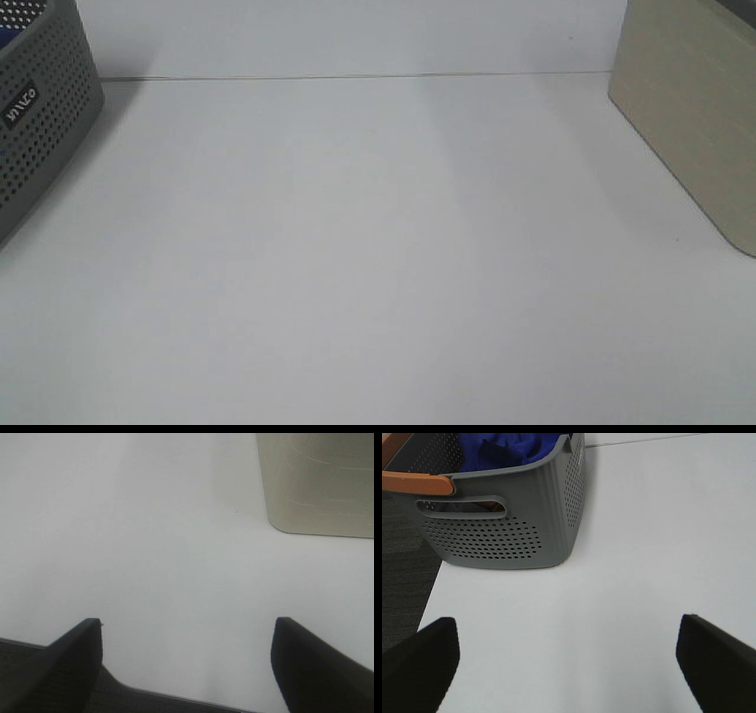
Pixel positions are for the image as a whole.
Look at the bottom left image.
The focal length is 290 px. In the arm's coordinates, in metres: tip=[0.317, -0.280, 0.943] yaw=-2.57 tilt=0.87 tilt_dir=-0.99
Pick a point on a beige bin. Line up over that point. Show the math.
Beige bin: pixel (318, 483)
Spot straight below the gripper: (184, 690)
Gap right in the image: about 0.148 m
Gap up in the image: about 0.203 m
Image right, in the arm's axes = (cos(yaw), sin(yaw)) = (cos(-2.57), sin(-2.57)) = (-0.841, -0.541)
Image up, in the arm's axes = (-sin(yaw), cos(yaw)) = (0.541, -0.841)
Move = gap right * image right + gap up * image up = 0.148 * (-0.841, -0.541) + 0.203 * (0.541, -0.841) = (-0.015, -0.251) m
Target = tip + move = (0.317, -0.280) + (-0.015, -0.251) = (0.302, -0.531) m
Length of the move = sqrt((-0.015)^2 + (-0.251)^2) = 0.251 m
Lined up before moving (within 0.02 m)? 0.251 >= 0.02, so no
